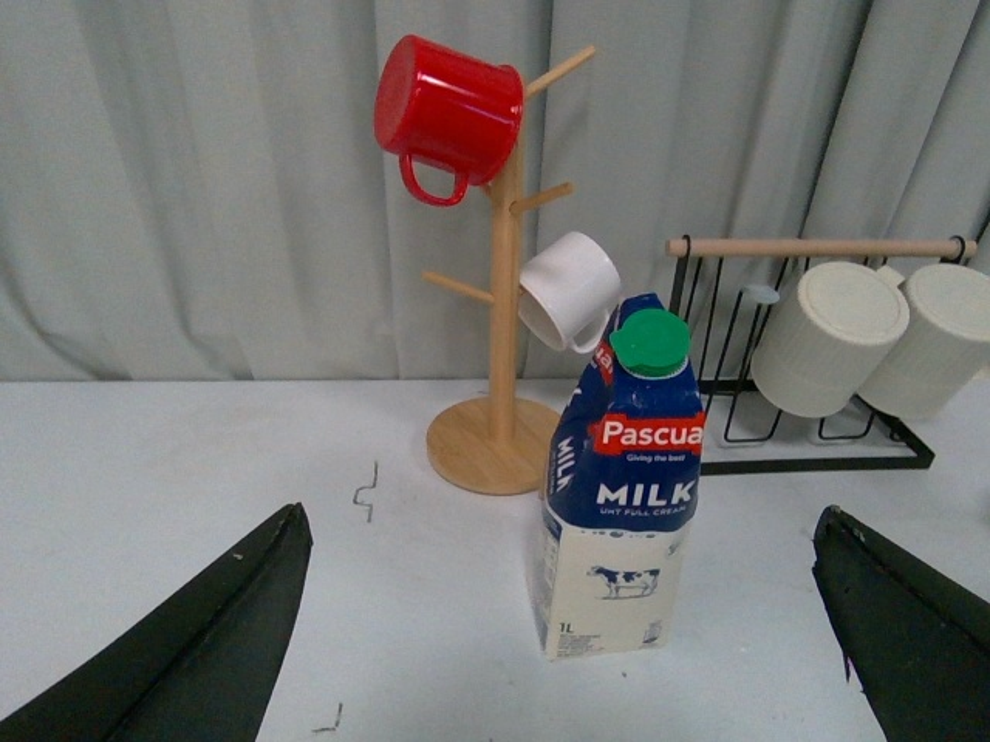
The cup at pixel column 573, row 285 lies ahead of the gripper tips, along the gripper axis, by 353 mm.
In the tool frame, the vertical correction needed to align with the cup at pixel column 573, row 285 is 98 mm down.
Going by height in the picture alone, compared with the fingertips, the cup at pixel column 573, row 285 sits higher.
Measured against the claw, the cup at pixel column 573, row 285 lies right.
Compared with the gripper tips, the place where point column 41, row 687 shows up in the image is lower.
